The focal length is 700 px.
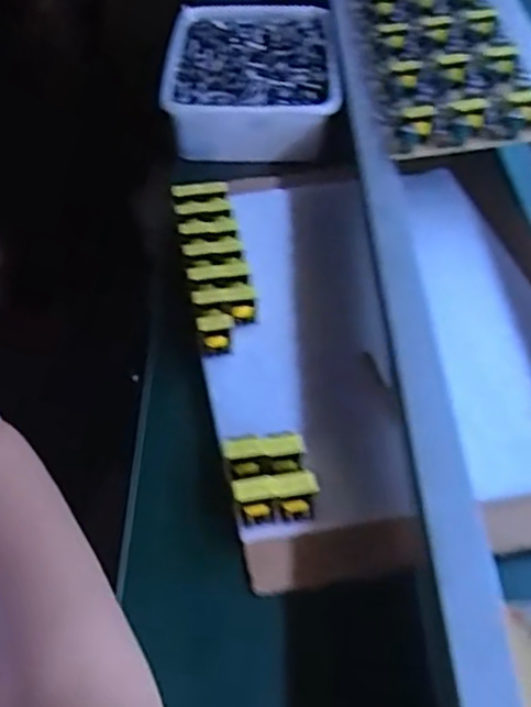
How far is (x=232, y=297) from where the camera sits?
44.4 centimetres

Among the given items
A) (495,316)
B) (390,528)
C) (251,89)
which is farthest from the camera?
(251,89)

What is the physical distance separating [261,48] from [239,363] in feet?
1.171

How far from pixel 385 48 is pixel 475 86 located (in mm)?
105

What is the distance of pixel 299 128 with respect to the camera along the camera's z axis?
573 mm

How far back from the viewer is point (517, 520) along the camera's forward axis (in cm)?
36.1

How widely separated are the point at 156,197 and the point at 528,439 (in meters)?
1.224

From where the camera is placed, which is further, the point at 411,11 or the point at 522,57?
the point at 411,11

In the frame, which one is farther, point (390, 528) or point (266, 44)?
point (266, 44)

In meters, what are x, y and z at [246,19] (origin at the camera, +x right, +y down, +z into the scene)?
(-0.019, -0.320, 0.692)

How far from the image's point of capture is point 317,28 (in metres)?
0.671

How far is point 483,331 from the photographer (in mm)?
444

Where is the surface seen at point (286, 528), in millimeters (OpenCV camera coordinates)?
(10, 88, 351)

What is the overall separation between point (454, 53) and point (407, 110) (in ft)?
0.341

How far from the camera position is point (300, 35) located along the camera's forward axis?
66.5cm

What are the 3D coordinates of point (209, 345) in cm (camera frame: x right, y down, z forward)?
(-3.5, -0.4, 42.9)

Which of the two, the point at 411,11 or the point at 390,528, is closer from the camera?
the point at 390,528

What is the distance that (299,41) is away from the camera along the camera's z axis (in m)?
0.660

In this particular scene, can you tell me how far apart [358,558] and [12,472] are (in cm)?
17.3

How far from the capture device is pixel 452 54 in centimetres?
57.2

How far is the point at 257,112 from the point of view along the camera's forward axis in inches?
22.25

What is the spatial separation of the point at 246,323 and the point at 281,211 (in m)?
0.153

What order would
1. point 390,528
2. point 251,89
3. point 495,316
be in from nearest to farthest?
point 390,528
point 495,316
point 251,89
